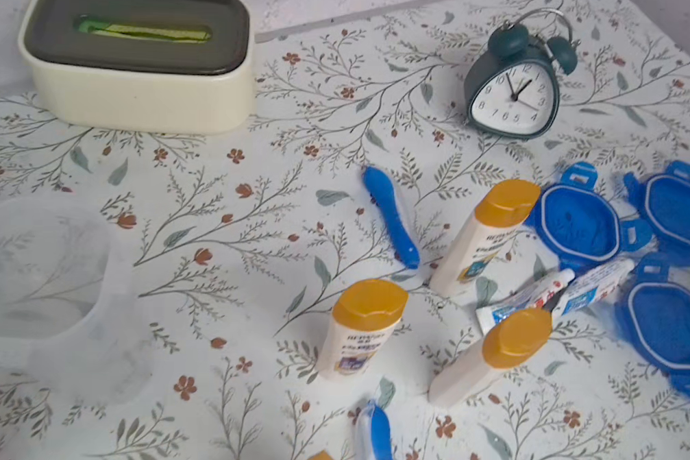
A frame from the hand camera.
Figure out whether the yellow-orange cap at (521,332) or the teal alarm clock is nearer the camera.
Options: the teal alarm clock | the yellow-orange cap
the yellow-orange cap
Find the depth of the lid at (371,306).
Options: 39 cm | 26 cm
26 cm
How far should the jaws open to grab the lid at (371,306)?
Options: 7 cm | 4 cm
4 cm
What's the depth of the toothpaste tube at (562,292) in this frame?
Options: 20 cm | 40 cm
40 cm
